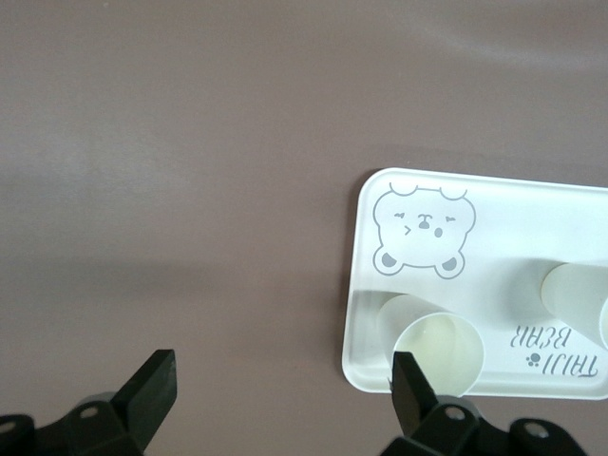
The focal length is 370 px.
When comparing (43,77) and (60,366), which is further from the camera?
(60,366)

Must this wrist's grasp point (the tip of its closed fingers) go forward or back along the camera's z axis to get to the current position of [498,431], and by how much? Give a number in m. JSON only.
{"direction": "back", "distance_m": 0.060}

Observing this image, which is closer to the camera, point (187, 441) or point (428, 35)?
point (428, 35)

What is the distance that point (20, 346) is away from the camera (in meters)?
0.345

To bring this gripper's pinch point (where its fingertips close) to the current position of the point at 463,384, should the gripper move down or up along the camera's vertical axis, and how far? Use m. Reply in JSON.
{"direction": "down", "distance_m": 0.064}

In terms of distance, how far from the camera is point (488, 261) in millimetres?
368

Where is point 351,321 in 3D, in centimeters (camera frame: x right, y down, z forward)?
(4.4, 8.8, 36.2)

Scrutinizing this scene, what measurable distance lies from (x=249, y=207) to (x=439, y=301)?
0.210 metres

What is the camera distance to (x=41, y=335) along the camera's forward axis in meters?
0.345

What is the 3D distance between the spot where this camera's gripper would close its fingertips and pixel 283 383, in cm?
22.4

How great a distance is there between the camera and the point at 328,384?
1.222 feet

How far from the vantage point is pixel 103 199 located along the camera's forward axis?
13.16 inches

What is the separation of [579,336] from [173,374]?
1.384ft

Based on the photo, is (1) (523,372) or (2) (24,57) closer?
(2) (24,57)

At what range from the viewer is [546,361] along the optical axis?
389 mm

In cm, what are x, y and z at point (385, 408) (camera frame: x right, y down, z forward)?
(8.1, 18.3, 38.1)

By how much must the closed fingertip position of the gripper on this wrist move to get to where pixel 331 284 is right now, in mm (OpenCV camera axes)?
(34, -11, 196)

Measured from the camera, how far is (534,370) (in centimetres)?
38.8

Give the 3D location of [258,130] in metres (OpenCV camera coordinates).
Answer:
(-0.044, -0.093, 0.338)

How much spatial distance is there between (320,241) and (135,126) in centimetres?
19.9

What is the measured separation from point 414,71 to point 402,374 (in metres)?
0.297

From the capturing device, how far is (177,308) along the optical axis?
352 millimetres

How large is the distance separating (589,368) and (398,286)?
23.5cm

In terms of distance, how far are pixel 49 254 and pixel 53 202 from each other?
0.157 feet

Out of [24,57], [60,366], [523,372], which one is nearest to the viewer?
[24,57]

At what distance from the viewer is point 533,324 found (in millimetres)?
382

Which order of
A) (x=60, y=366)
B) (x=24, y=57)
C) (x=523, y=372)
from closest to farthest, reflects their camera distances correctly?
1. (x=24, y=57)
2. (x=60, y=366)
3. (x=523, y=372)
